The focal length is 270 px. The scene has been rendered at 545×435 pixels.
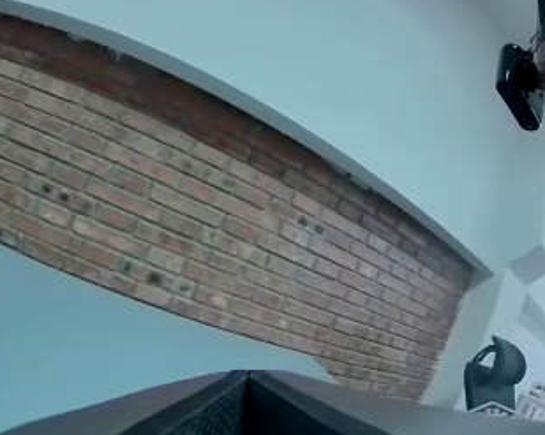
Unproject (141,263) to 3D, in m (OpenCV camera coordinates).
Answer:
(-0.387, 0.133, 0.725)

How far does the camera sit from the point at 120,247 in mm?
702

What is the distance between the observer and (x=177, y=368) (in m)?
0.455

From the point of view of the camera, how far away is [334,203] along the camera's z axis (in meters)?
0.984

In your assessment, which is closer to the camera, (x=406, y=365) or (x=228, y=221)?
(x=228, y=221)

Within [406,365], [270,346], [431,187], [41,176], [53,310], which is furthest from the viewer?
[406,365]

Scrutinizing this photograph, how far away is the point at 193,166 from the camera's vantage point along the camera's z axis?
31.07 inches

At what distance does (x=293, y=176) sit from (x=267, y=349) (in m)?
0.587

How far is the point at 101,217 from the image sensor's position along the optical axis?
26.85 inches

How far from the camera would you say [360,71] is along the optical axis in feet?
2.859

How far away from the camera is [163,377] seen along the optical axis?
1.325 ft

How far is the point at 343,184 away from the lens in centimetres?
99.9

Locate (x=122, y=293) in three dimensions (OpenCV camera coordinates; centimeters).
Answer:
(-44.6, 22.3, 69.9)

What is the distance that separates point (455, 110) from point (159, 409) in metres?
1.456

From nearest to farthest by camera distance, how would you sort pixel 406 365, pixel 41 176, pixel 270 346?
1. pixel 41 176
2. pixel 270 346
3. pixel 406 365

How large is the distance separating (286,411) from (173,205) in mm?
758

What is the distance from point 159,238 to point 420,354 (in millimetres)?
1367

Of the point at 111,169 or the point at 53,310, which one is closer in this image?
the point at 53,310

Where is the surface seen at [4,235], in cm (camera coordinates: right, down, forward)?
(-78.3, 3.4, 56.1)

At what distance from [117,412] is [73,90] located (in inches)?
36.30

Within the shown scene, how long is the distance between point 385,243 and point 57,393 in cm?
113.7

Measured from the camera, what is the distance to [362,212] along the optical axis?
1.034 metres
